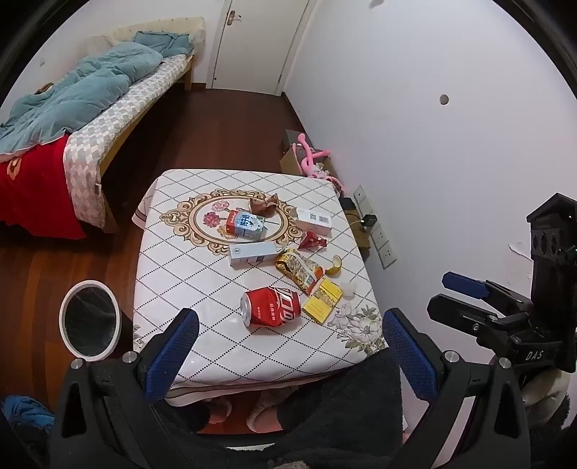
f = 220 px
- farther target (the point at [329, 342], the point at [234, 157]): the point at [234, 157]
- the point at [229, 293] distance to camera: 0.4 metres
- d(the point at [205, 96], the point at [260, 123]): 0.8 metres
